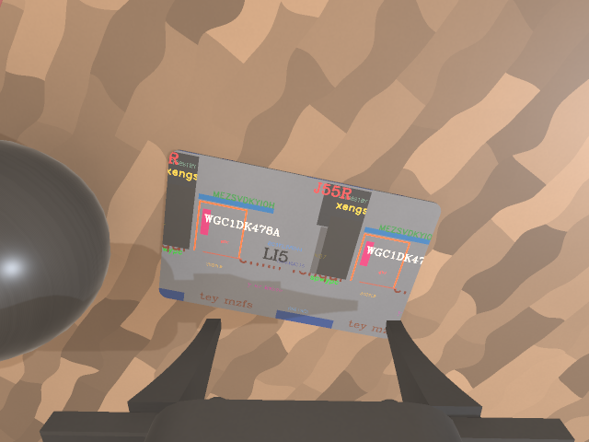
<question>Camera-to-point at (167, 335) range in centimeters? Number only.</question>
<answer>14.5</answer>
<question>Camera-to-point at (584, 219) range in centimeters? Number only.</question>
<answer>12.2</answer>
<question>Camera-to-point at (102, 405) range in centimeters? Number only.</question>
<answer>16.0</answer>
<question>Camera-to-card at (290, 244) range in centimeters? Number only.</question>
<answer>12.8</answer>
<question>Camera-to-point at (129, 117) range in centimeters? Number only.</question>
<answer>11.4</answer>
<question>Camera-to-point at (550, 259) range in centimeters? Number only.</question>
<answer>12.8</answer>
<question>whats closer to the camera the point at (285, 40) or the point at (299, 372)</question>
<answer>point at (285, 40)</answer>
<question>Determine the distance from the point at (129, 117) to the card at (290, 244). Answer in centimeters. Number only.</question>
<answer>6.2</answer>
